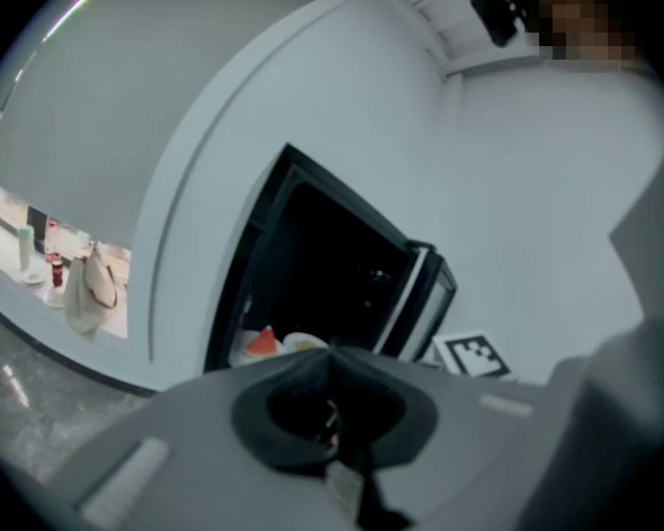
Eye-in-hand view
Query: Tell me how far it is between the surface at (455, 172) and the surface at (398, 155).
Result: 313 millimeters.
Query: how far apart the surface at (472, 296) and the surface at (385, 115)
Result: 892 millimeters.
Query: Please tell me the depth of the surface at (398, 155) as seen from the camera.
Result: 716 millimeters.
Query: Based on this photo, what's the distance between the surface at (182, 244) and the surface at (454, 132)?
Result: 1434 millimeters.
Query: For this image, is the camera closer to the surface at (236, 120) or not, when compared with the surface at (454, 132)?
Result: Yes.
